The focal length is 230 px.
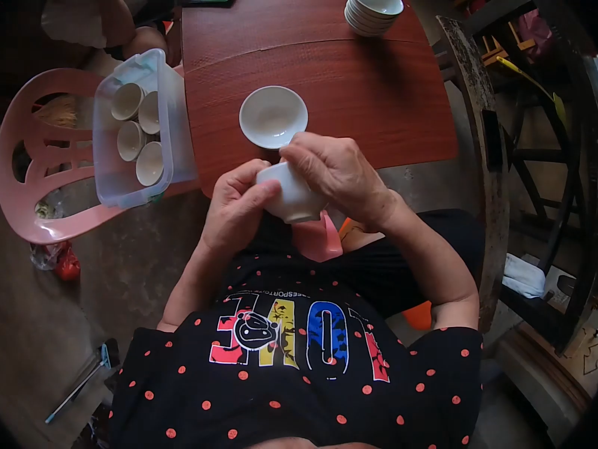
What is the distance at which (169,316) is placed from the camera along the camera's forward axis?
29.9 cm

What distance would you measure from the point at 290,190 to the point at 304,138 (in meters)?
0.052

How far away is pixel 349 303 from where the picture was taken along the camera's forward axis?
301 millimetres

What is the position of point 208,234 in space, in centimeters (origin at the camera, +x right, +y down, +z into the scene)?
(-10.0, 1.1, 24.0)

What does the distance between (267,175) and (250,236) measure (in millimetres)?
86

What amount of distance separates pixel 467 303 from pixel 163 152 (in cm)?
54.4

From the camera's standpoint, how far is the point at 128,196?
1.165 feet

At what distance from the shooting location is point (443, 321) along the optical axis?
0.776 ft

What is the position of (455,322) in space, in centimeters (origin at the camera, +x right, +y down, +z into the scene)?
(20.0, 12.4, 22.2)

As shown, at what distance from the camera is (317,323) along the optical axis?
0.256 m

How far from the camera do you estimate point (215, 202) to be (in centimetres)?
23.3

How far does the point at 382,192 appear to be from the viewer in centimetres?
21.5

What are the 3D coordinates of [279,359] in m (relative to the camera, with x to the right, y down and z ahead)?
(-0.017, 0.127, 0.190)

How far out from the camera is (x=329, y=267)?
415 millimetres

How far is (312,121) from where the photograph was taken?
41.0 centimetres
